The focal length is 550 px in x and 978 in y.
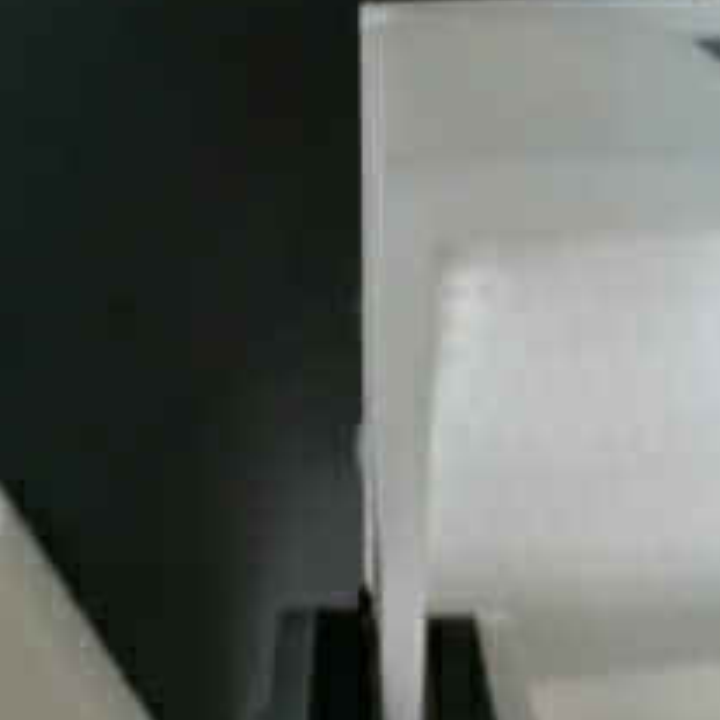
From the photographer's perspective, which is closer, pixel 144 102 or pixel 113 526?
pixel 144 102

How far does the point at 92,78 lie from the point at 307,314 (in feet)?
0.190

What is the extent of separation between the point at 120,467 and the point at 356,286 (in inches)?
2.94

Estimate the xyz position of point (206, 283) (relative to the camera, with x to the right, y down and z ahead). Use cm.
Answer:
(-3.8, -1.1, 13.8)

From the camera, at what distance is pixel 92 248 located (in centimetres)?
13.8

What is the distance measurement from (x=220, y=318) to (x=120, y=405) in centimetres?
3.3

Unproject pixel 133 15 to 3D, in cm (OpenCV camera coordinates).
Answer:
(-5.0, -4.3, 12.3)

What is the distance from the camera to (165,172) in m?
0.131

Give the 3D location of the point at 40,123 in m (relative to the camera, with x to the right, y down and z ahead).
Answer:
(-0.075, -0.031, 0.130)

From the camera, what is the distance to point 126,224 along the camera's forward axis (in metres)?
0.135

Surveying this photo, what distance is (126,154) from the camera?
0.430ft

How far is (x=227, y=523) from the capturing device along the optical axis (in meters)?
0.157

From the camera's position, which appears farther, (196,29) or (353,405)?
(353,405)

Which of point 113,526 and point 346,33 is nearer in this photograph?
point 346,33

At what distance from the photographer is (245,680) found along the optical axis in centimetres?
17.2

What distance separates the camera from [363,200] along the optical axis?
0.409 ft

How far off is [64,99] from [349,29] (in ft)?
0.220

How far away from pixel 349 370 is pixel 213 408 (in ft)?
0.123

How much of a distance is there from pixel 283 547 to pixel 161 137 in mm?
71

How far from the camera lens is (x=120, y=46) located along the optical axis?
0.125 metres

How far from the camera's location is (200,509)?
156 mm
